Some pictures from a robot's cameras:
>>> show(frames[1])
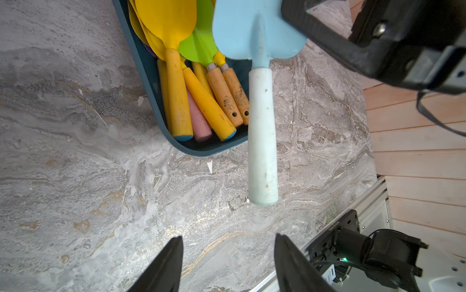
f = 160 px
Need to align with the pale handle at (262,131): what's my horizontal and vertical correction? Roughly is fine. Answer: Right by 25 millimeters / up by 45 millimeters
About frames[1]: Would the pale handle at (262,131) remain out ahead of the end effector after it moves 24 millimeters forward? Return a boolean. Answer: True
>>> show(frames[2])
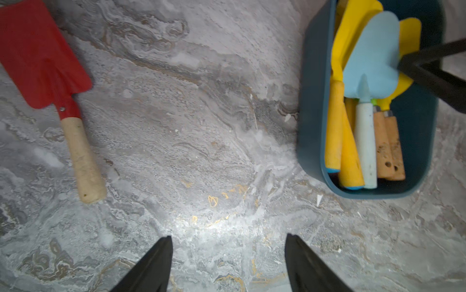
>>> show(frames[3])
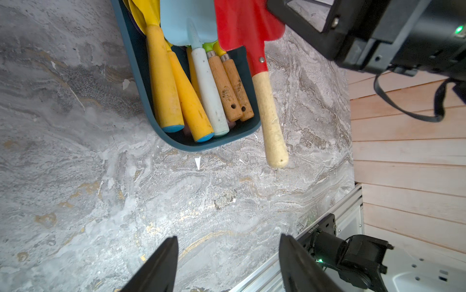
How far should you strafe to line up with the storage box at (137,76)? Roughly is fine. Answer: Left by 80 millimeters
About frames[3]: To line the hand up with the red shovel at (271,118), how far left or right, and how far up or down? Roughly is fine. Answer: Right by 36 millimeters / up by 47 millimeters
